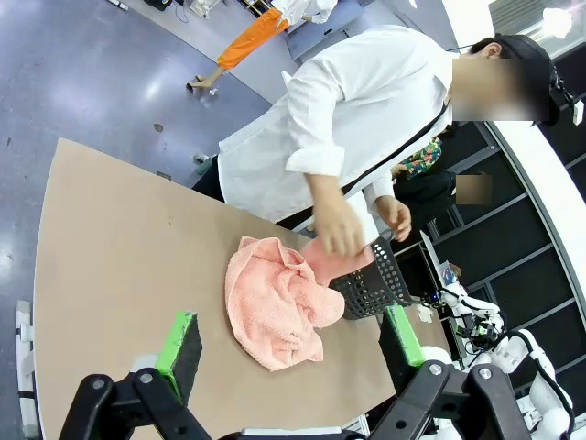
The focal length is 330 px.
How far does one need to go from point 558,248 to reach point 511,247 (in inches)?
26.12

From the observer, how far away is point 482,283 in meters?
3.788

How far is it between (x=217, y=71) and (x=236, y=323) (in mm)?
2605

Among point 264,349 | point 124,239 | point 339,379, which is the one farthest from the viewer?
point 339,379

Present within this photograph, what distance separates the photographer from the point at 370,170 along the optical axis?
2.806 feet

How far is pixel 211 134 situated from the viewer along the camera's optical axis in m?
2.585

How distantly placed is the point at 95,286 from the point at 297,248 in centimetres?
64.1

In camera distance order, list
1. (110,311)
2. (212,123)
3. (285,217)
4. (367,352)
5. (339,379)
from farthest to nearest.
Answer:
(212,123) > (367,352) > (285,217) > (339,379) > (110,311)

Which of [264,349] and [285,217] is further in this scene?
[285,217]

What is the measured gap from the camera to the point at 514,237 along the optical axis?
3.580 m

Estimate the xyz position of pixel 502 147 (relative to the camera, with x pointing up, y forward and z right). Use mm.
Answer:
(1028, 3683, 2763)

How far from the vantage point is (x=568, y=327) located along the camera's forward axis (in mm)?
2898

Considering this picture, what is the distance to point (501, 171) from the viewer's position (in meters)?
3.764

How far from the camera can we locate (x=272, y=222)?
0.948 metres

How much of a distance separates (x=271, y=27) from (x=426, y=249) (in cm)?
316.1

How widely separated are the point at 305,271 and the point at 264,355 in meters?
0.219

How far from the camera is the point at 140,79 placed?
211.4 centimetres

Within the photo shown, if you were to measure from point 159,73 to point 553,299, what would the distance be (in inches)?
191.20

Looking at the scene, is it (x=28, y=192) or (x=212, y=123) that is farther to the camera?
(x=212, y=123)

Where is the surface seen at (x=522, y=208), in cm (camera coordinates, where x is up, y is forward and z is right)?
(21.4, 353.3, 294.0)

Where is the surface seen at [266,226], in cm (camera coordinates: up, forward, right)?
(-0.4, 91.5, -7.0)

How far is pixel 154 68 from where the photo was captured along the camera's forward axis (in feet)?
7.625

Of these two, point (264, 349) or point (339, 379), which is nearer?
point (264, 349)
